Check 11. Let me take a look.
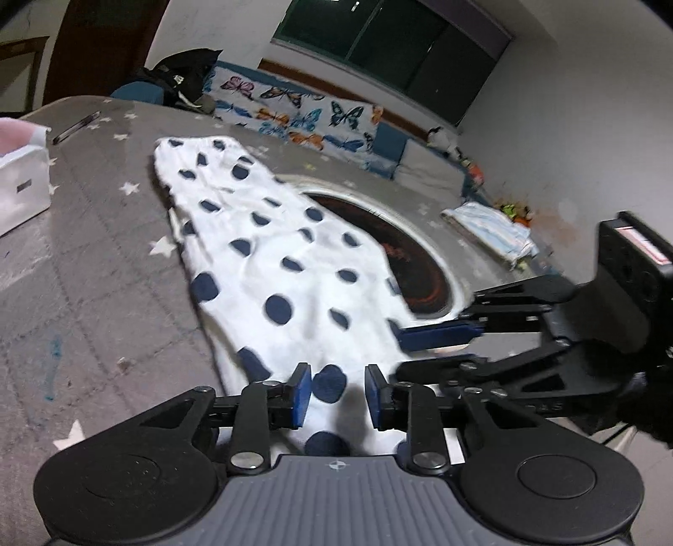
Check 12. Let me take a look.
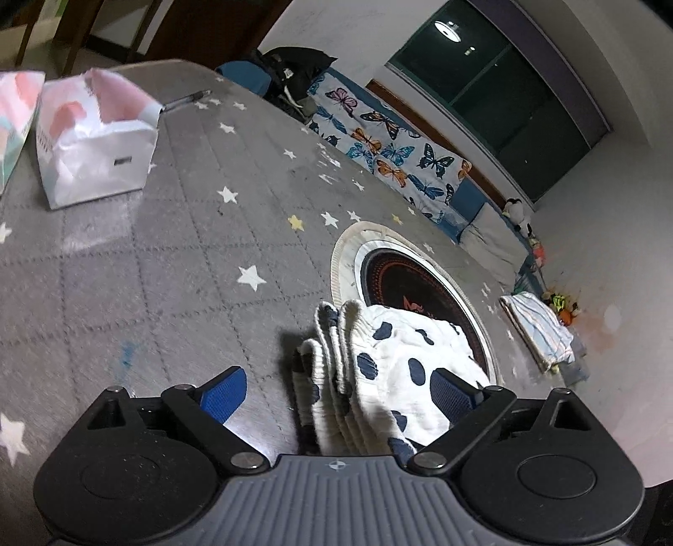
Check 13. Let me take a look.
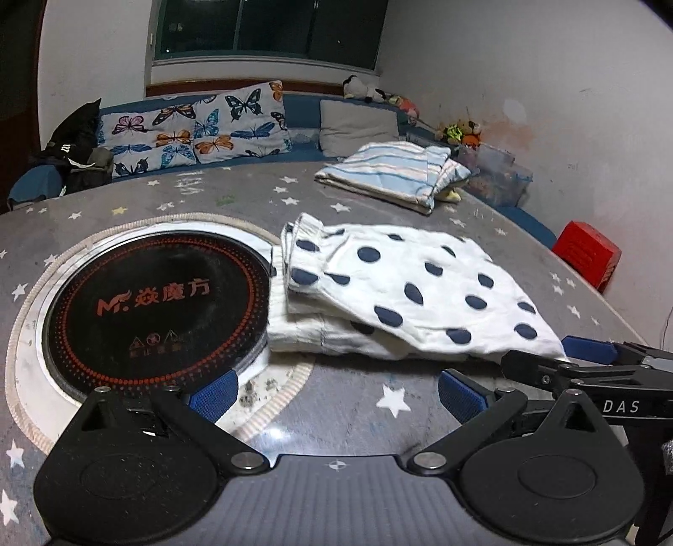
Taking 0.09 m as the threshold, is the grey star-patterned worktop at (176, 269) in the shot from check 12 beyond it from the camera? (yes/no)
yes
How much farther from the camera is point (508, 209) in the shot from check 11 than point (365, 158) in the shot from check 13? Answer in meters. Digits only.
1.589
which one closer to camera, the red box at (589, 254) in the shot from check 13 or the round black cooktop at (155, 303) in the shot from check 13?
round black cooktop
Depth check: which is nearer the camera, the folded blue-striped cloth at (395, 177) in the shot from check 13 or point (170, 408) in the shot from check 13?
point (170, 408) in the shot from check 13
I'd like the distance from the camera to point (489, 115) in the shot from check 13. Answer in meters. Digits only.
1.679
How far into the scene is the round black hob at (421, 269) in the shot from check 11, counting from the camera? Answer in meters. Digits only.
0.410
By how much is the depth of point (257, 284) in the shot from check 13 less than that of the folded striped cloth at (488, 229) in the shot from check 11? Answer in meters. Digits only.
0.370
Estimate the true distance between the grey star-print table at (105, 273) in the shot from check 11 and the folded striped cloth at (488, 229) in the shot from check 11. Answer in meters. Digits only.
0.712
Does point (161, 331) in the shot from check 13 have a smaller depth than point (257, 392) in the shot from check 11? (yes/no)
no
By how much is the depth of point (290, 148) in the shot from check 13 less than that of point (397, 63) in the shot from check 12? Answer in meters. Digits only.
0.308
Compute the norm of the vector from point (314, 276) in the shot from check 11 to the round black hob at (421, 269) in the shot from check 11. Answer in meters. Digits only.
0.207
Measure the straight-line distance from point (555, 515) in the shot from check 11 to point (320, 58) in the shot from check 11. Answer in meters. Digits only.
2.819
